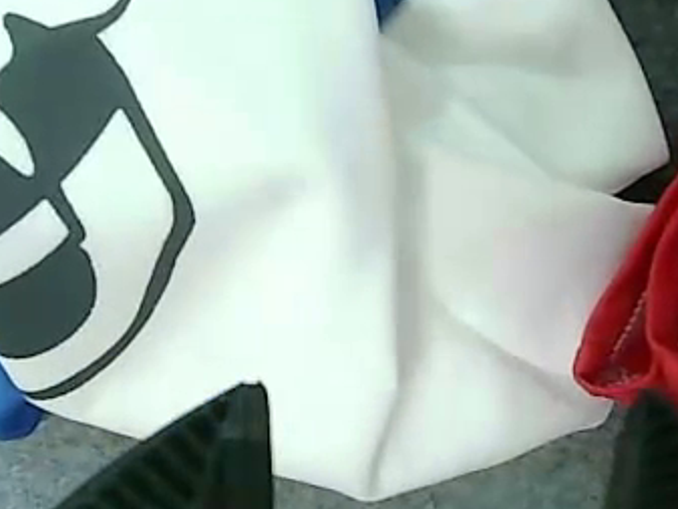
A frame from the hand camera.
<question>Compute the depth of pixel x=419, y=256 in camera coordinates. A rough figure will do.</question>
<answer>~20 centimetres</answer>
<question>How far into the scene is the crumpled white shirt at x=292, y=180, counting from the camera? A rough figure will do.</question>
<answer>~17 centimetres</answer>
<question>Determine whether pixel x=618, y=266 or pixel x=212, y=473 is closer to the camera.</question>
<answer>pixel x=212, y=473</answer>
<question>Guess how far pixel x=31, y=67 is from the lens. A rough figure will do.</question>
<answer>~16 centimetres</answer>
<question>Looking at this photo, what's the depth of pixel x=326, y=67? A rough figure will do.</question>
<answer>~17 centimetres</answer>
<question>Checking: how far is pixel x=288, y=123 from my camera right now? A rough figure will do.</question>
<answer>~17 centimetres</answer>
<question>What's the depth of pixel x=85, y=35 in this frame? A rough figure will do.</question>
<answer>~16 centimetres</answer>
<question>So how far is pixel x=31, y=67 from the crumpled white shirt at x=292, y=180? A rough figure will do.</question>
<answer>~5 centimetres</answer>
